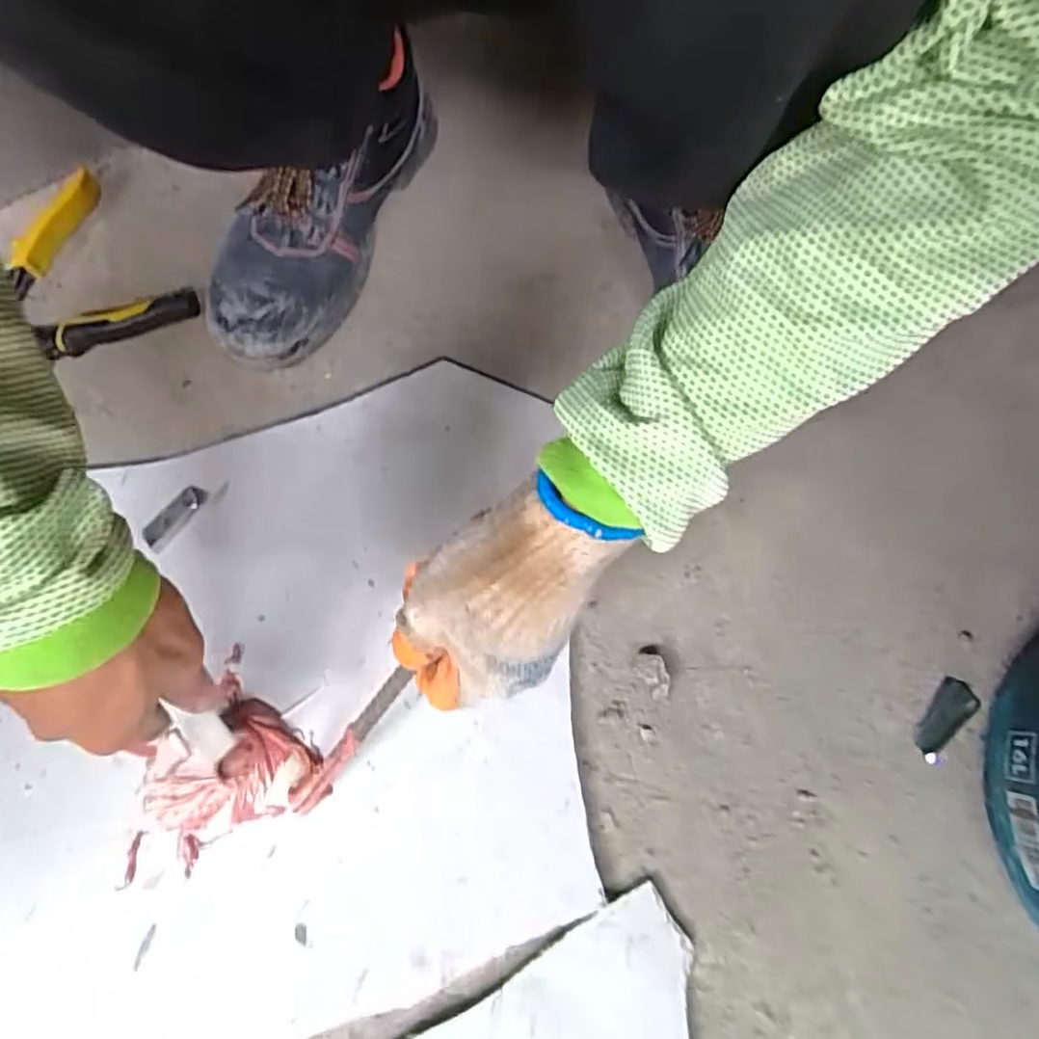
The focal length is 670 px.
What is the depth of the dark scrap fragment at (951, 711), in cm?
44.0
